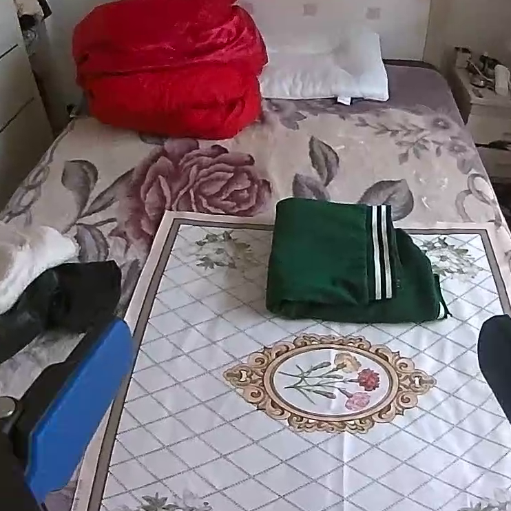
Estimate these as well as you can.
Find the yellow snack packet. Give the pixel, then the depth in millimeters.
This photo doesn't show any yellow snack packet.

What is the distance between the camera and the red quilt at [169, 65]? Answer in a sentence.
Looking through the camera, the red quilt at [169, 65] is about 1178 millimetres away.

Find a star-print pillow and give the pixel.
This photo doesn't show any star-print pillow.

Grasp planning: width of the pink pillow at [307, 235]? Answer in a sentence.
This image doesn't seem to have a pink pillow in it.

Where in the image can you see the folded green garment?
[348, 264]

